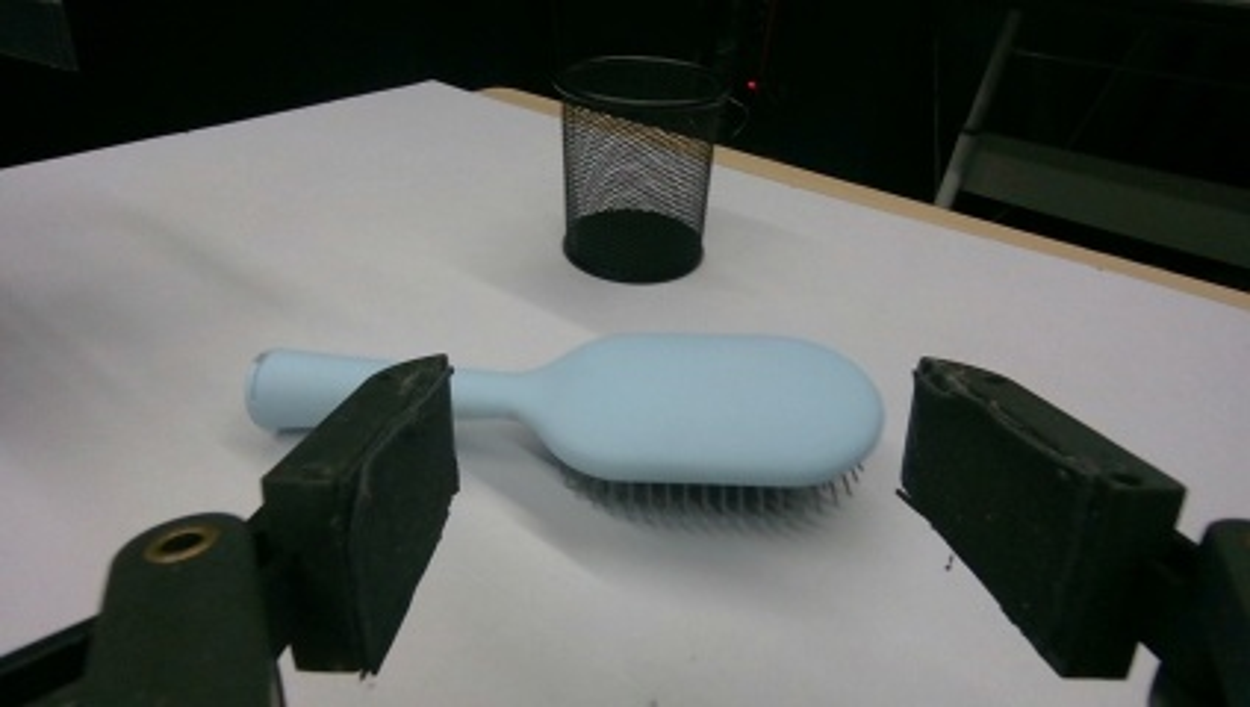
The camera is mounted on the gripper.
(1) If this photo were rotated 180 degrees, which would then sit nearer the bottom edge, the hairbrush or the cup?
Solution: the cup
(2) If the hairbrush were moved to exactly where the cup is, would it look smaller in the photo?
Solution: yes
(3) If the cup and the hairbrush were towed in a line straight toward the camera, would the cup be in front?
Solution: no
